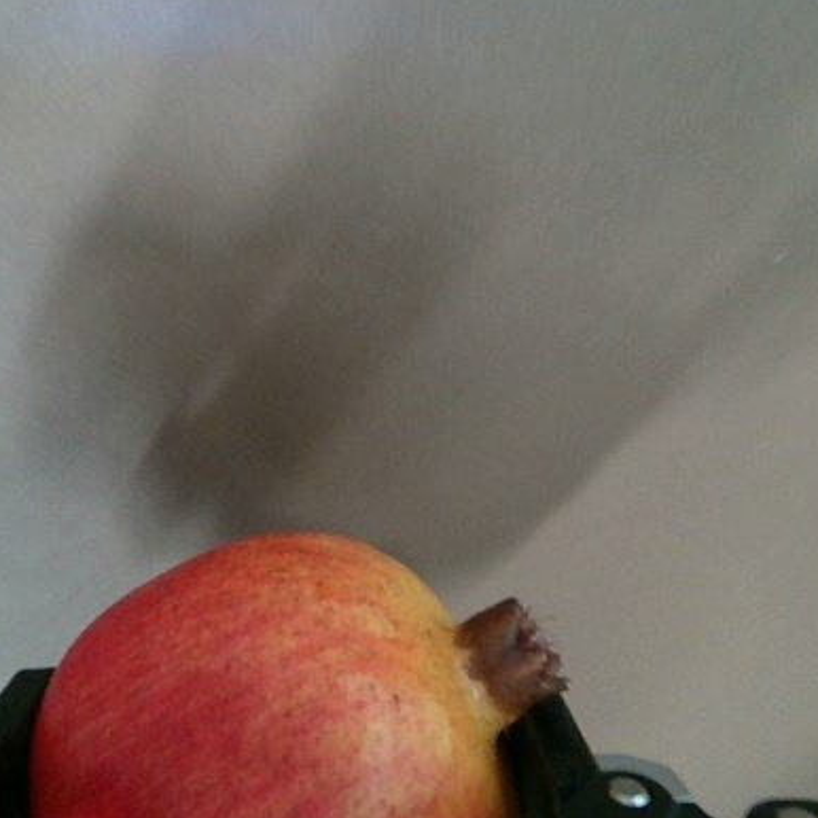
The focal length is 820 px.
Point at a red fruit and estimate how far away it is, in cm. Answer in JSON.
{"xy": [278, 717], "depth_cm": 11.3}
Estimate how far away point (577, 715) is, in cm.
22.3
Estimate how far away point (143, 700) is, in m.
0.118
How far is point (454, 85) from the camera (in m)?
0.143
